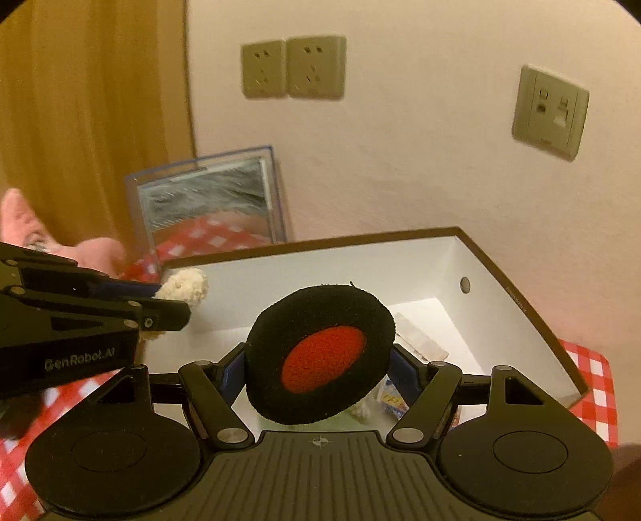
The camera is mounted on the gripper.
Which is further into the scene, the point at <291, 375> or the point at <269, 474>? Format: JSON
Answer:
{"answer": "point at <291, 375>"}
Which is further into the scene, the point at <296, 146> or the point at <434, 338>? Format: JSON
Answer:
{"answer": "point at <296, 146>"}
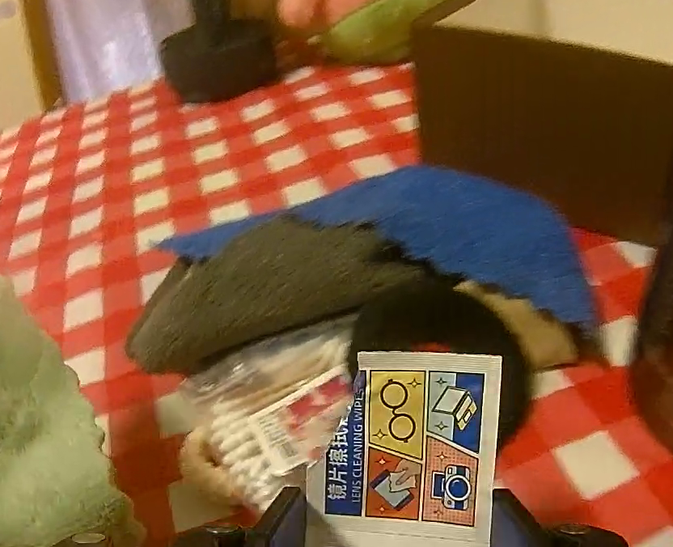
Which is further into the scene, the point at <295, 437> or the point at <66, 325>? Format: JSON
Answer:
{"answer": "point at <66, 325>"}
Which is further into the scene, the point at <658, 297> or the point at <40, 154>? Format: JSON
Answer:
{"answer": "point at <40, 154>"}
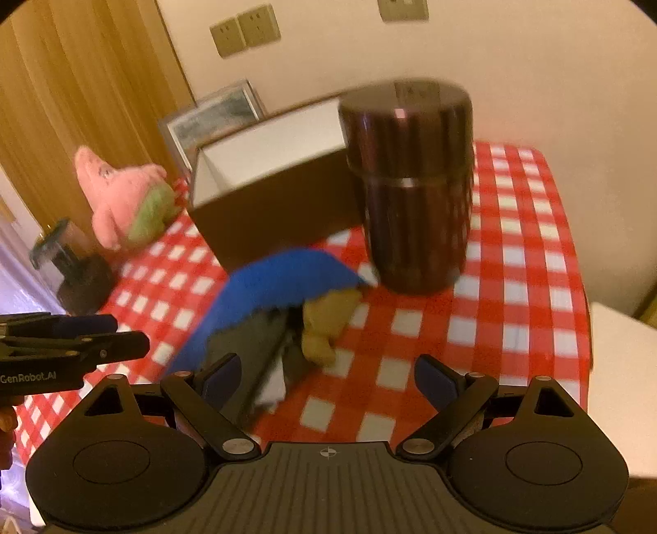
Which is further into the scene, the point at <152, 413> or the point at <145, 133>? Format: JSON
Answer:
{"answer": "point at <145, 133>"}
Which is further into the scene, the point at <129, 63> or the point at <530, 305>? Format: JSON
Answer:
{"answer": "point at <129, 63>"}
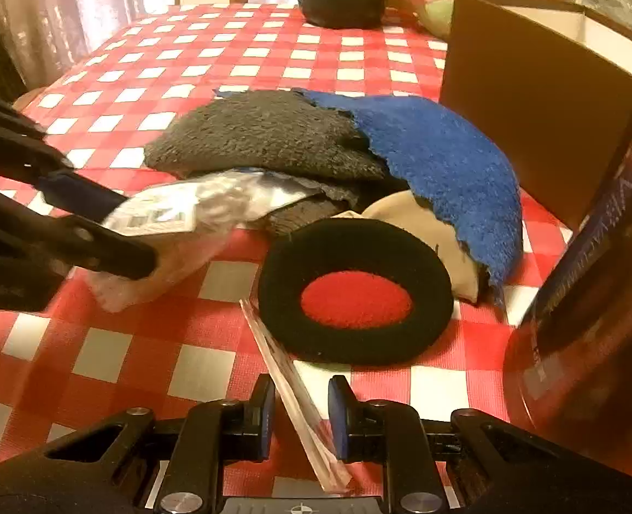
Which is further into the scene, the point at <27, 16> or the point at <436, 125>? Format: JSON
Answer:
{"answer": "point at <27, 16>"}
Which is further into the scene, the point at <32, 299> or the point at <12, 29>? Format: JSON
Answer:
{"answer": "point at <12, 29>"}
